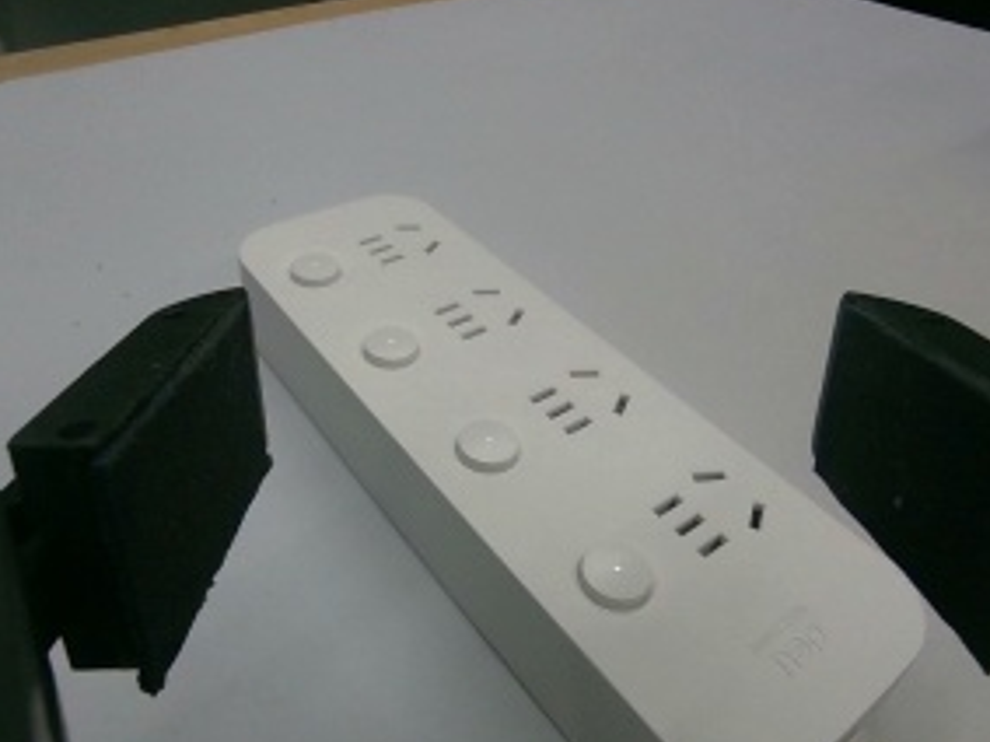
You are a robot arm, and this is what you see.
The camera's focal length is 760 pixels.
(1) What does the round switch button located at x=617, y=579 measure across, in inches? Format: JSON
Solution: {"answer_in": 0.6}
